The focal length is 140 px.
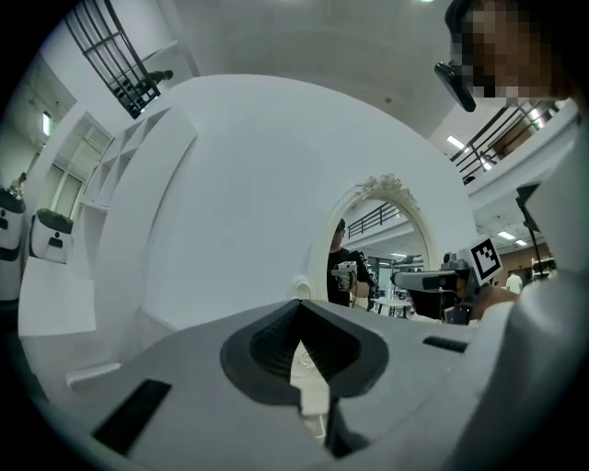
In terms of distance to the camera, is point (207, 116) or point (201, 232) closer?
point (201, 232)

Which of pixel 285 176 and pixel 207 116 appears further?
pixel 207 116

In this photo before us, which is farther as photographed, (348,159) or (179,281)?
(348,159)

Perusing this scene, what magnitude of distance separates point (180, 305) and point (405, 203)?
1003 millimetres

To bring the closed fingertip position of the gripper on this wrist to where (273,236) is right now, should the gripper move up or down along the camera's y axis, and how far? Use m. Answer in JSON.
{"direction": "up", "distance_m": 0.043}

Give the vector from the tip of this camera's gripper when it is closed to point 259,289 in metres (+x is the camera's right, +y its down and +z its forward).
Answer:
(-0.131, 0.136, 0.336)

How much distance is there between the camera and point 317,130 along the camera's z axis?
63.0cm

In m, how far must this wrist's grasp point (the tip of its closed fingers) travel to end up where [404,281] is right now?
0.18

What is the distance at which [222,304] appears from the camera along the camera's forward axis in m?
0.43

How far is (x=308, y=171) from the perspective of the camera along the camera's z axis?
1.831 feet

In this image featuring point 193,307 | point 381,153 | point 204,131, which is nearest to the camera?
point 193,307

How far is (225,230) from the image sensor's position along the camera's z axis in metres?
0.50

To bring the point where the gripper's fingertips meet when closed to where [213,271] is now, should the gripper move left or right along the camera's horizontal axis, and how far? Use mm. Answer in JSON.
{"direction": "left", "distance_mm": 318}

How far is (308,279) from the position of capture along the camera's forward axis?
39.0cm

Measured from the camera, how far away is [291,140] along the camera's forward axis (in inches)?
24.13

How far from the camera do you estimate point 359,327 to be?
62 millimetres

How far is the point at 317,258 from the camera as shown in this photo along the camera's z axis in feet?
1.32

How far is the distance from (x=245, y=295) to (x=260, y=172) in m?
0.50

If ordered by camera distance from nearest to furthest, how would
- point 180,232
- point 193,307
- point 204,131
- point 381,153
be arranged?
point 193,307
point 180,232
point 381,153
point 204,131

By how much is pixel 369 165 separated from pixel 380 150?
15.0 centimetres

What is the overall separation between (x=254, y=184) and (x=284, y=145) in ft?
0.84

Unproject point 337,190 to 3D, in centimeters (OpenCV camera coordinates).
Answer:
(16.4, -17.2, 52.9)

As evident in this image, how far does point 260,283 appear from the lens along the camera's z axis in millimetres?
451

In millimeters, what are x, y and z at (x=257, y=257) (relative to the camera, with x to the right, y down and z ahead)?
(-137, 82, 475)

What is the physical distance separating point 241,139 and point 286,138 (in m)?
0.25

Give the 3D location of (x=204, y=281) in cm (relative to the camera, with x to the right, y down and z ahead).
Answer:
(-34.6, 17.9, 45.5)

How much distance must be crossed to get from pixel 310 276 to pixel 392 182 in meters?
0.47
